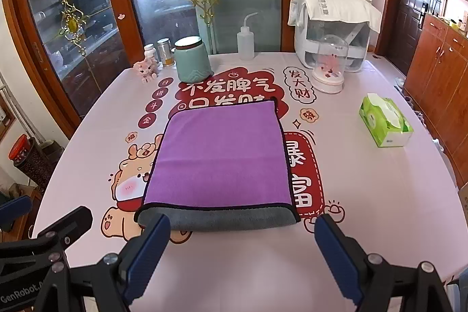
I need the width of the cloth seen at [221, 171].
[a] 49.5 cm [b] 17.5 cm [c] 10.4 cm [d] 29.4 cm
d
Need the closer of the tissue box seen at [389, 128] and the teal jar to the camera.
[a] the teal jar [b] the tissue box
b
